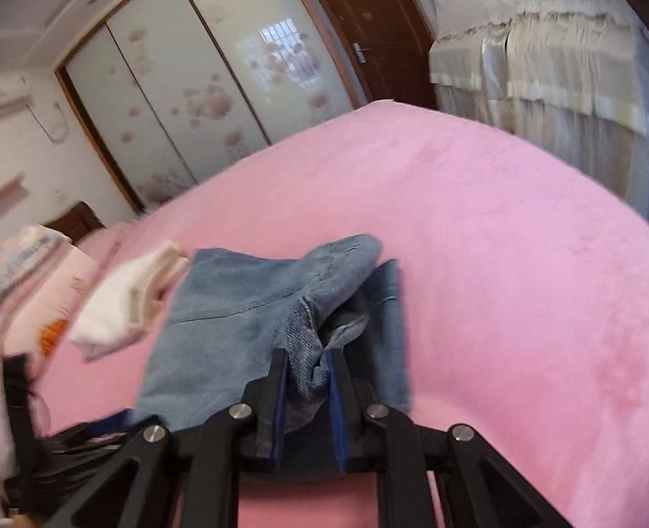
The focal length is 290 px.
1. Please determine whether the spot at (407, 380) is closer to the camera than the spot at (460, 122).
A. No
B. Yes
B
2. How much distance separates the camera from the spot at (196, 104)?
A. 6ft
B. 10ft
A
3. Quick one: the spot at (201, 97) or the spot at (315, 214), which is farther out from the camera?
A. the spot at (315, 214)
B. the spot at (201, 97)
B
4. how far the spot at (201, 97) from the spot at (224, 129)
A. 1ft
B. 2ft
A
